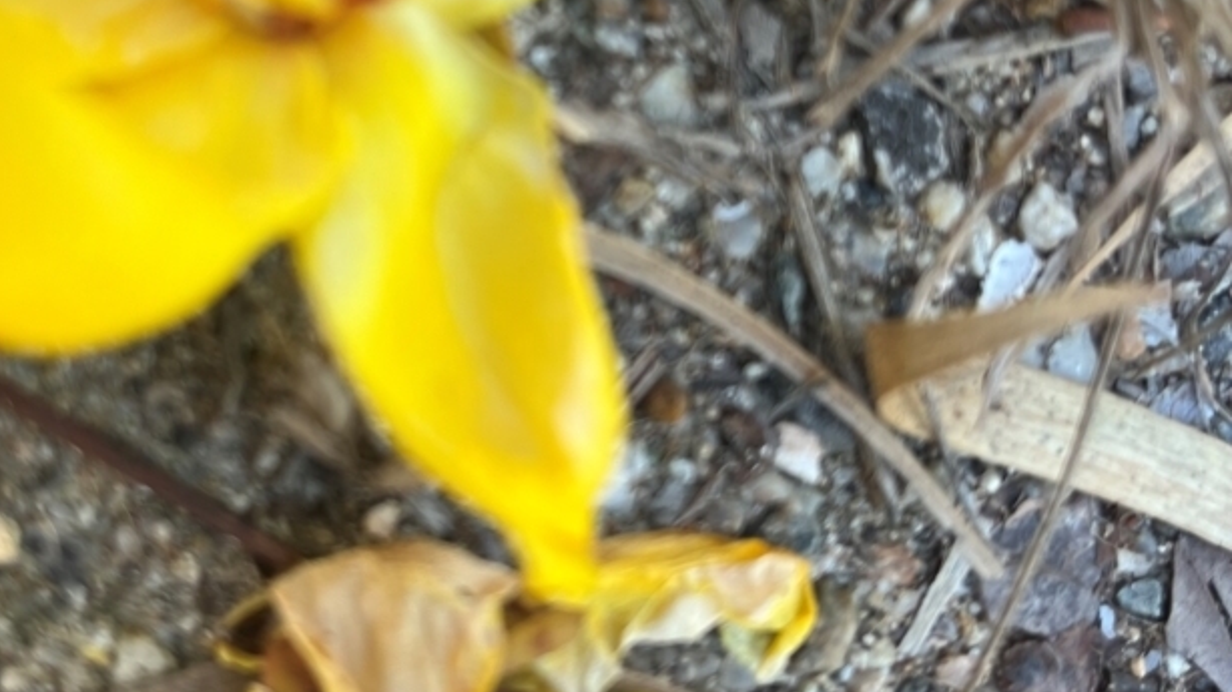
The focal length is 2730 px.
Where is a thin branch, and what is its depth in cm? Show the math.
Pixel: (791, 364)
Edges: (586, 227), (1000, 560)
Apparent size = sqrt((1000 - 586)^2 + (560 - 227)^2) = 531 px
Physical size ≈ 5.3 cm
Depth = focal length * physical size / apparent size = 2730 * 5.3 / 531 = 27.2 cm
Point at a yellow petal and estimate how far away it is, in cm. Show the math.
Pixel: (468, 285)
Edges: (384, 13), (560, 594)
Apparent size = sqrt((560 - 384)^2 + (594 - 13)^2) = 607 px
Physical size ≈ 5.0 cm
Depth = focal length * physical size / apparent size = 2730 * 5.0 / 607 = 22.5 cm
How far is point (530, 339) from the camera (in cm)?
22.4
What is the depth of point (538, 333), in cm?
22.4
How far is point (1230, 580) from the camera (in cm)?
29.7
